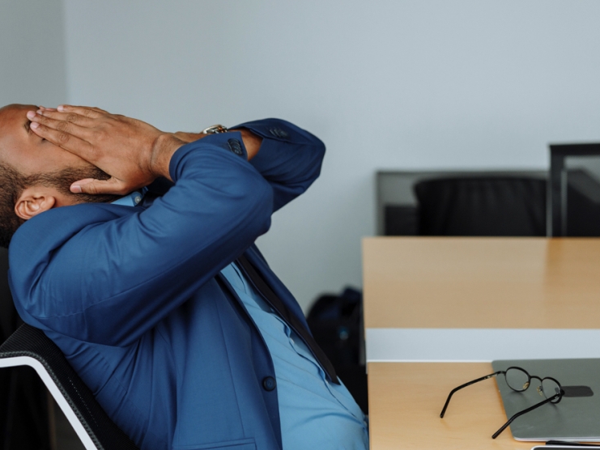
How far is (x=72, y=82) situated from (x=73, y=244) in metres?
2.45

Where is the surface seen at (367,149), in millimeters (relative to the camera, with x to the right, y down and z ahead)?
(309, -347, 3231)

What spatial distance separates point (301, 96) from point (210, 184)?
2.30 meters

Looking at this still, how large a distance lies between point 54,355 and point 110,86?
240cm

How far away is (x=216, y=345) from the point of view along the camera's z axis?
1.08 meters

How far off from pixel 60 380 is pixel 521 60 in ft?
8.72

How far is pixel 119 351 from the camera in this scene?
3.53 ft

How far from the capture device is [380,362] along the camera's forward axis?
1314 millimetres

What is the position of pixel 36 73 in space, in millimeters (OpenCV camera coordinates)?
(-1027, -592, 2819)

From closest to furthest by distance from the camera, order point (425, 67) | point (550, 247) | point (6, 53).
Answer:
point (550, 247) < point (6, 53) < point (425, 67)

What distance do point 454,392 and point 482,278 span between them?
2.28ft

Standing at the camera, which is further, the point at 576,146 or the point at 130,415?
the point at 576,146

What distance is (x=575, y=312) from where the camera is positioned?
1.55 metres

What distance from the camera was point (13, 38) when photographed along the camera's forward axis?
259 centimetres

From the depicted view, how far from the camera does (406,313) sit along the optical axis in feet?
5.17

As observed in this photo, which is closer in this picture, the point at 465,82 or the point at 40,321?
the point at 40,321

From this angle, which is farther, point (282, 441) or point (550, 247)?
point (550, 247)

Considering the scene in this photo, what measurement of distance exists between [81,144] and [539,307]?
1.05 metres

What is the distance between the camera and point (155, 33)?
317 cm

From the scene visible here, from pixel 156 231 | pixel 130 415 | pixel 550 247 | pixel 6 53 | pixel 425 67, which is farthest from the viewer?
pixel 425 67

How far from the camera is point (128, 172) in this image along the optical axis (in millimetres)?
1119

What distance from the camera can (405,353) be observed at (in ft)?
4.43

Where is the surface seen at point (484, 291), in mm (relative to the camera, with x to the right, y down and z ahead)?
(453, 164, 1708)
